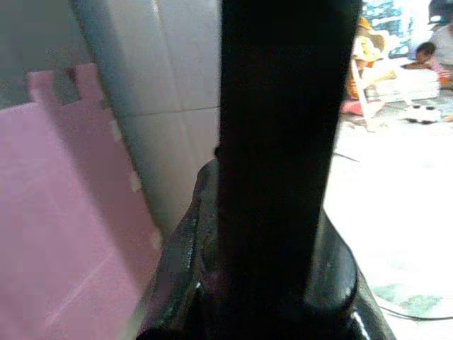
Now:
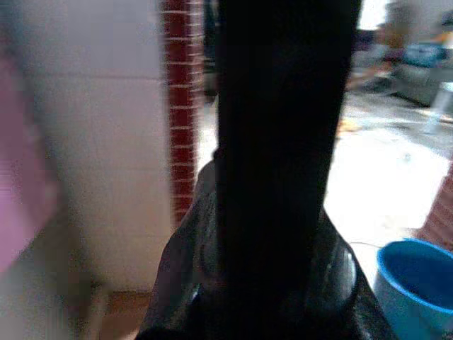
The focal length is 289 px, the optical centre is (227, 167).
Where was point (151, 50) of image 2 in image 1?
hidden
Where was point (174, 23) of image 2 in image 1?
hidden
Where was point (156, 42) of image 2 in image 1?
hidden
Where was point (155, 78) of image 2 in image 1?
hidden
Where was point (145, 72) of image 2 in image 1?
hidden
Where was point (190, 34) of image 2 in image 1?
hidden
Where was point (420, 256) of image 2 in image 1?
out of view
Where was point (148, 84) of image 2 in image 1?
hidden
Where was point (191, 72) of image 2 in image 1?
hidden
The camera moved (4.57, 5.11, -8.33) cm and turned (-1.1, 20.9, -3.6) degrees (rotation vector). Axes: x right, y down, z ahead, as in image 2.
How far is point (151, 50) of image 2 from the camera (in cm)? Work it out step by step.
Match in image 1: hidden, so can't triangulate
Estimated depth ≈ 57.6 cm
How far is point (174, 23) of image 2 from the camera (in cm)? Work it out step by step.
Match in image 1: hidden, so can't triangulate
Estimated depth ≈ 55.1 cm
